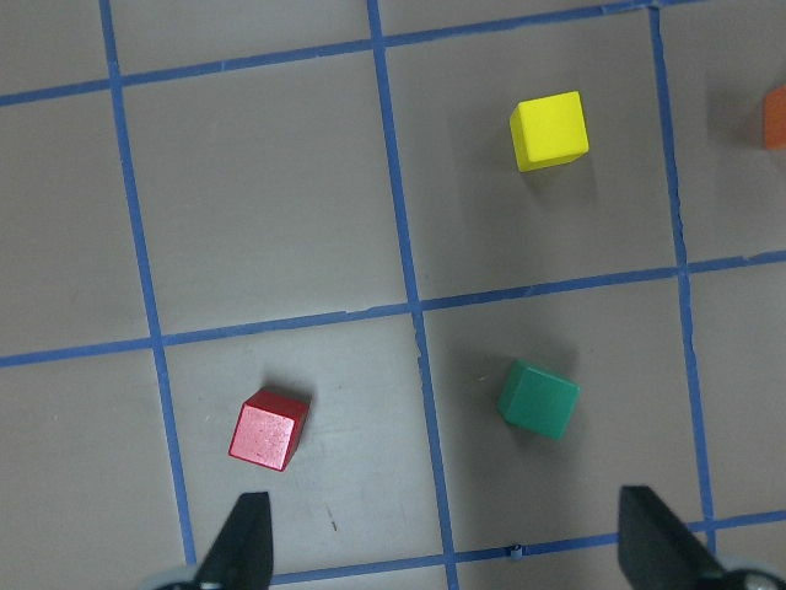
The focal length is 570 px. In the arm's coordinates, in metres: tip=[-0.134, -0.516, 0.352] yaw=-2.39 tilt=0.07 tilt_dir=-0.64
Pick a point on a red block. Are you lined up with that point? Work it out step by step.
Red block: at (272, 418)
Going straight down, the gripper lands at: (418, 341)
Gap right in the image ≈ -0.125 m
Gap up in the image ≈ -0.056 m
Image right, in the arm's axes = (cos(yaw), sin(yaw)) = (cos(-2.39), sin(-2.39)) = (-0.731, -0.683)
Image up, in the arm's axes = (-sin(yaw), cos(yaw)) = (0.683, -0.731)
Move = gap right × image right + gap up × image up = -0.125 × (-0.731, -0.683) + (-0.056) × (0.683, -0.731) = (0.053, 0.126) m
New position = tip + move = (-0.134, -0.516) + (0.053, 0.126) = (-0.081, -0.390) m
Length of the move = √(0.053² + 0.126²) = 0.137 m
Lined up (within 0.02 m)? 0.137 ≥ 0.02, so no
